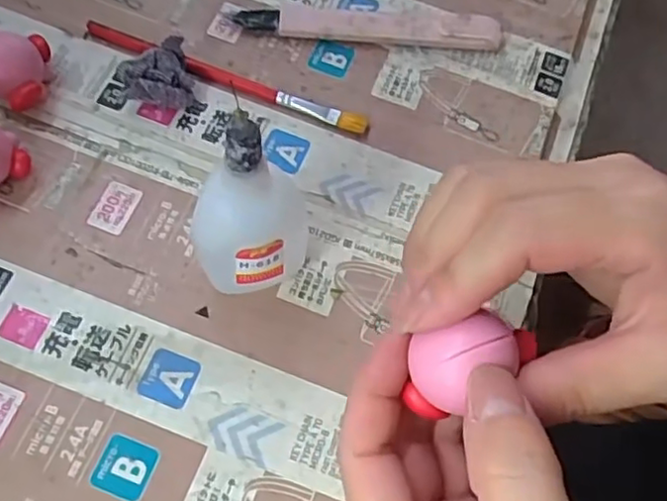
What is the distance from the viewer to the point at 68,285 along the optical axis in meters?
0.27

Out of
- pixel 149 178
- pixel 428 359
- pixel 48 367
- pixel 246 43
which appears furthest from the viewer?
pixel 246 43

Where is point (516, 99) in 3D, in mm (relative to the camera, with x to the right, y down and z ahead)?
(91, -75, 327)

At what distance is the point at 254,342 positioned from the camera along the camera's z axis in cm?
26.8

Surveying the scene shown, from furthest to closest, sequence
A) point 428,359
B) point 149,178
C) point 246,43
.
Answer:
point 246,43
point 149,178
point 428,359

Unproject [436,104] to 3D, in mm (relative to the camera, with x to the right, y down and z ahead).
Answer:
(51, -72, 323)

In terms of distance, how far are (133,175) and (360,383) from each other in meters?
0.17

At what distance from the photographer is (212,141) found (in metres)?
0.31

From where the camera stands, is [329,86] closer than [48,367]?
No

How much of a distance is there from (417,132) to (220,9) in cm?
12.2

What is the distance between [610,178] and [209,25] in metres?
0.24

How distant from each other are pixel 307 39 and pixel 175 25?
67mm

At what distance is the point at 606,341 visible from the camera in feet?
0.57

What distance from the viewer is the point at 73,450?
24.6 centimetres

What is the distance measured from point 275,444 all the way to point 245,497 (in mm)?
22

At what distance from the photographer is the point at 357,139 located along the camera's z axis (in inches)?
12.26

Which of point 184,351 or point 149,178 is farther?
point 149,178

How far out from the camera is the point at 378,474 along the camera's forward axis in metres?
0.17

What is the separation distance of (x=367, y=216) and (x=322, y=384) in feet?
0.26

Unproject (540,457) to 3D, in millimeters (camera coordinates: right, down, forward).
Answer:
(45, 45, 141)

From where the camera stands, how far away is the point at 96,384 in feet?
0.84

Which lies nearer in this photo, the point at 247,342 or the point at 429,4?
the point at 247,342

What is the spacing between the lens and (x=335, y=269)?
283 millimetres
